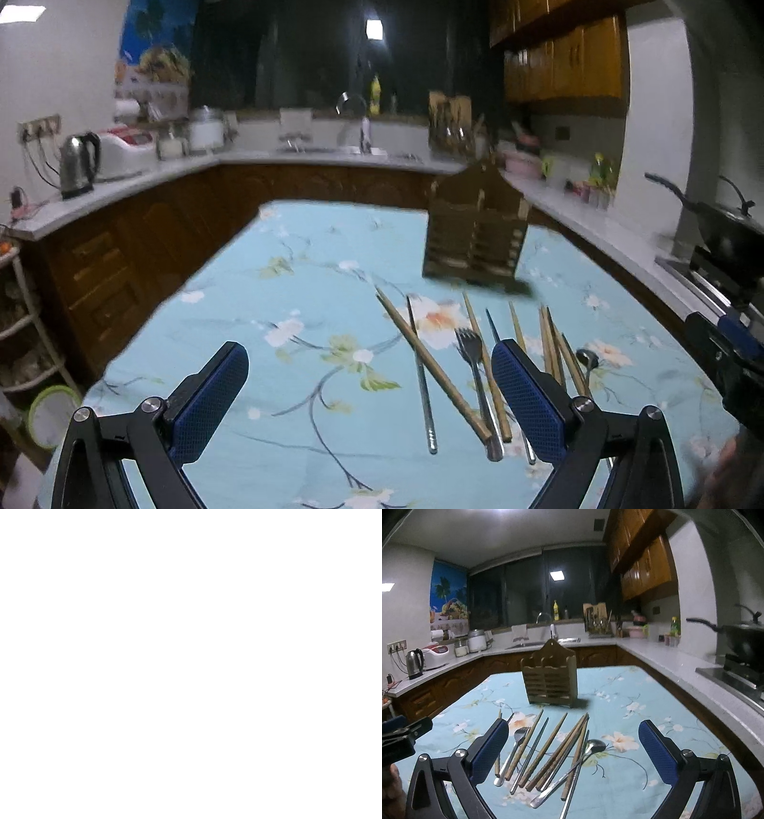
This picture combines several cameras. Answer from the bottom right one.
Input: Find out if the glossy metal spoon @ (569, 769) is farther than 16 inches from the camera
Return a boolean.
Output: false
Input: Tell me if the surface at (494, 737) is beyond 4.7 inches from the camera. Return a boolean.
Output: false
Input: Give the depth of the table @ (620, 688) relative to the camera. Measure in inches. Digits only.
Output: 20.1
